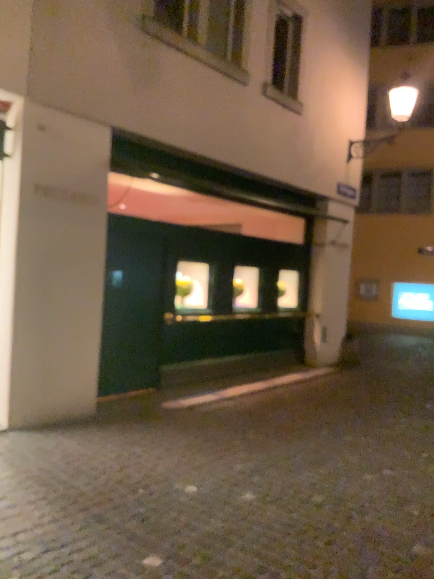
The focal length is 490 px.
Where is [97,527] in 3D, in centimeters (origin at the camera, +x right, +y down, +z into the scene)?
(-73, 150, 302)

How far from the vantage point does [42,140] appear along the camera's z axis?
484 centimetres

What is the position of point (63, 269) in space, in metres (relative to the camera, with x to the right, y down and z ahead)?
(-1.52, -0.14, 4.88)

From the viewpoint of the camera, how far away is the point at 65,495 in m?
3.42

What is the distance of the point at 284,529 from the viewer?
302 cm

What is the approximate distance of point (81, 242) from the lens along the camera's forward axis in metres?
5.00

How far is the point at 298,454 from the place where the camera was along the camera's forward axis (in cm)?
434

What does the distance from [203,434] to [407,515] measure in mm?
2075

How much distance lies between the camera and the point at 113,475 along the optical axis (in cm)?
378

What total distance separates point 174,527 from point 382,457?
2.17m

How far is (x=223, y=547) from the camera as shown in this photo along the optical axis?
9.19 feet

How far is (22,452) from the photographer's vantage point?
4.09 meters

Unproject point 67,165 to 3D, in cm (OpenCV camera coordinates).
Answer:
(-149, -118, 491)

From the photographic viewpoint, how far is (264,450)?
4453 millimetres
